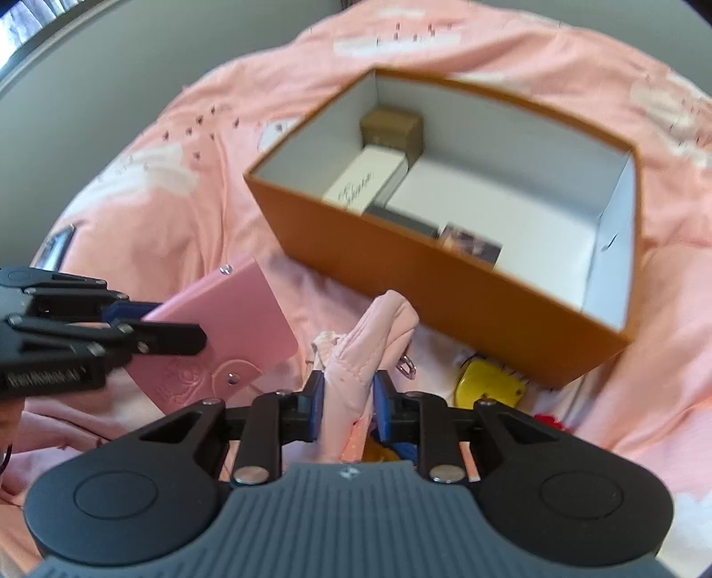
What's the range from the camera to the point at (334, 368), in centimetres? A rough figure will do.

Maybe 13 cm.

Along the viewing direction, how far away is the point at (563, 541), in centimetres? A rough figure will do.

Approximately 3 cm.

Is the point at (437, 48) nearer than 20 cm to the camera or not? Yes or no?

no

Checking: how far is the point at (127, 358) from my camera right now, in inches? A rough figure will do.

5 in.

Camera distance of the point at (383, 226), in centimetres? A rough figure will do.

19 cm, roughly.

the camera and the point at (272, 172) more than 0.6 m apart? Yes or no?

no

